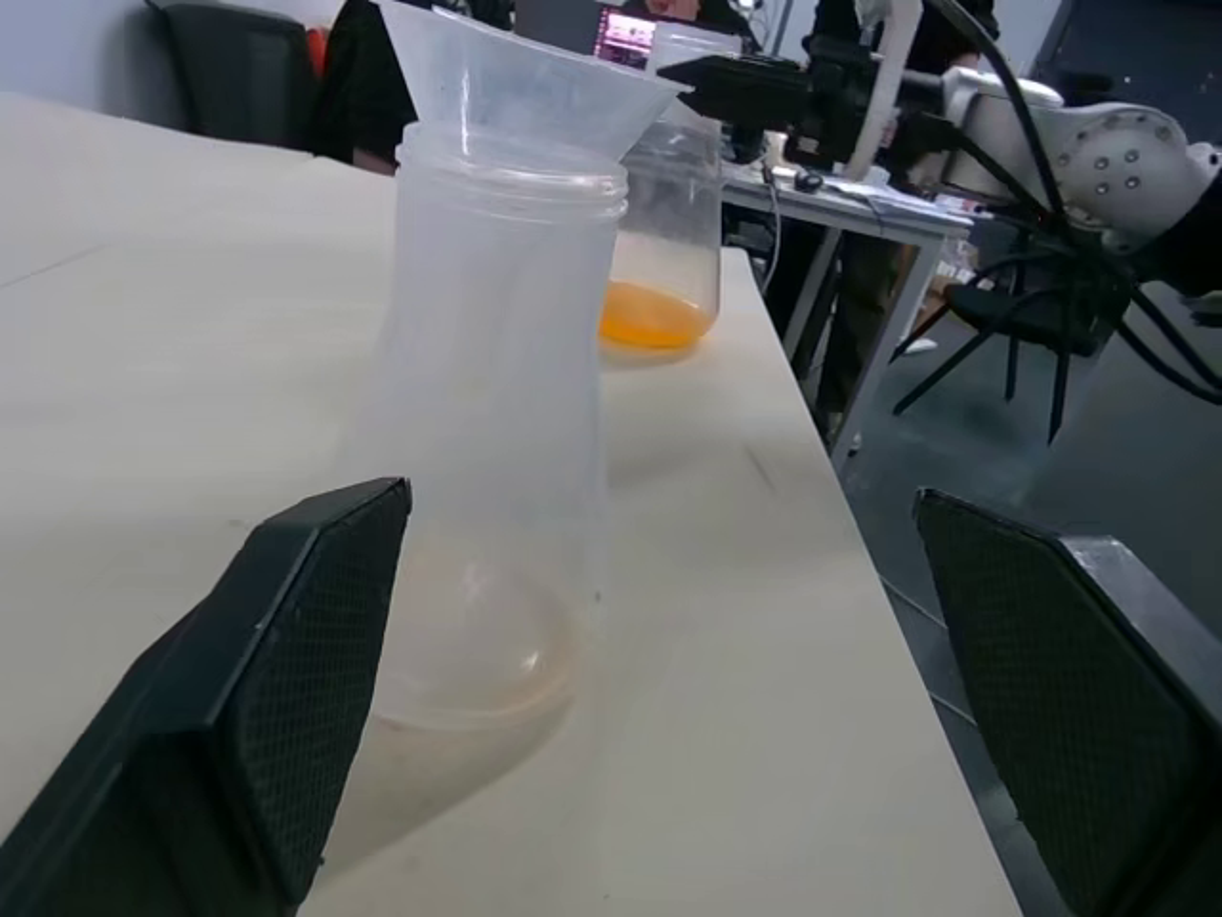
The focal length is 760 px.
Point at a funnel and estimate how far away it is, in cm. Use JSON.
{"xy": [478, 77], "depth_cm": 11.8}
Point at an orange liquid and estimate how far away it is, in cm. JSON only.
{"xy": [642, 316], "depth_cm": 40.3}
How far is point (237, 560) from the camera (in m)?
0.07
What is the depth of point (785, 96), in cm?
31.7
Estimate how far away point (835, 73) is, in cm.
31.5
